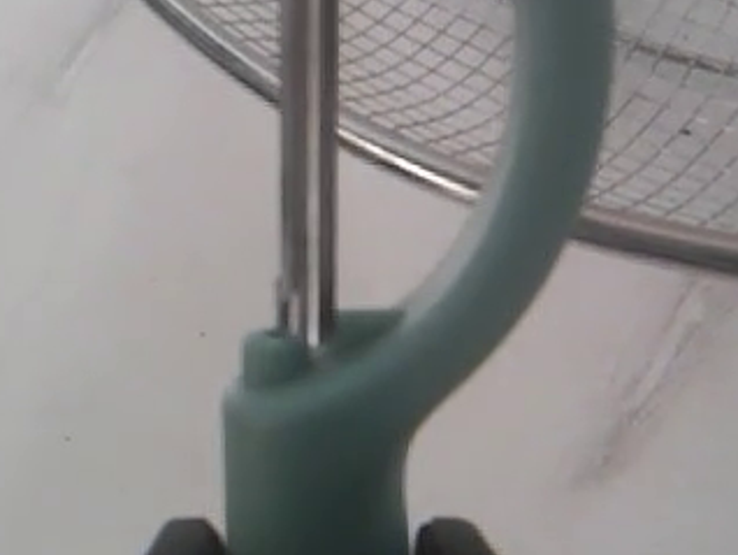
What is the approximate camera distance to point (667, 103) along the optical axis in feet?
0.821

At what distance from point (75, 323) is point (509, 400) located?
0.122 metres

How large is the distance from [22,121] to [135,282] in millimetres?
62

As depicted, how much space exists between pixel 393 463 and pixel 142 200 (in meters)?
0.212

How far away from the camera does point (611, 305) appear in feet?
0.822

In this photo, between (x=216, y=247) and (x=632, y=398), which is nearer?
(x=632, y=398)

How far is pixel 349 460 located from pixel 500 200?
0.027m

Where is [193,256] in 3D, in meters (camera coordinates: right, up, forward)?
(-0.045, 0.005, 0.293)

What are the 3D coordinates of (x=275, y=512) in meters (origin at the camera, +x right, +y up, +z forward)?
(-0.008, -0.021, 0.101)

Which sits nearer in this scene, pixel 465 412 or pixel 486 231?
pixel 486 231

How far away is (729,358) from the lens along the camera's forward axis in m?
0.240

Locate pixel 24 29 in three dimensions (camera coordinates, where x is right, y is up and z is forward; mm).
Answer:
(-98, 71, 325)

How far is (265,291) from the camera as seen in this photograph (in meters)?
0.284

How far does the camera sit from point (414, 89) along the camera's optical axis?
27.4 centimetres

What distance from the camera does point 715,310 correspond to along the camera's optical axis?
9.53 inches

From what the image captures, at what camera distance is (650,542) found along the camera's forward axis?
0.241 m

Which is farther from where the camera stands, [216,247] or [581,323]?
[216,247]

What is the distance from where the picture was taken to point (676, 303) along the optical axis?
0.804ft

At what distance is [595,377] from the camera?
250mm

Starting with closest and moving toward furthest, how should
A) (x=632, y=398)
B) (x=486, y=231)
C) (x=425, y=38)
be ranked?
(x=486, y=231) < (x=632, y=398) < (x=425, y=38)

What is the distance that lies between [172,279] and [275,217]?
34mm

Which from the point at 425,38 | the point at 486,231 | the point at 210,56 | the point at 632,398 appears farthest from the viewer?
the point at 425,38
